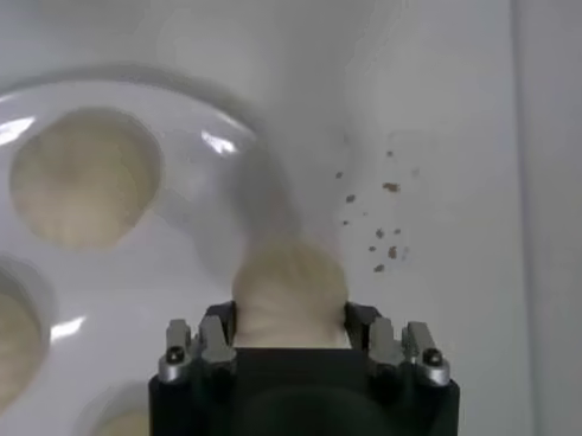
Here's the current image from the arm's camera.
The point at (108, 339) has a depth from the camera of 276 millimetres.
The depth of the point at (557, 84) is 339 millimetres.
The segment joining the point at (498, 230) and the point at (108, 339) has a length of 368 millimetres.
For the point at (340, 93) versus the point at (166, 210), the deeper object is the point at (340, 93).
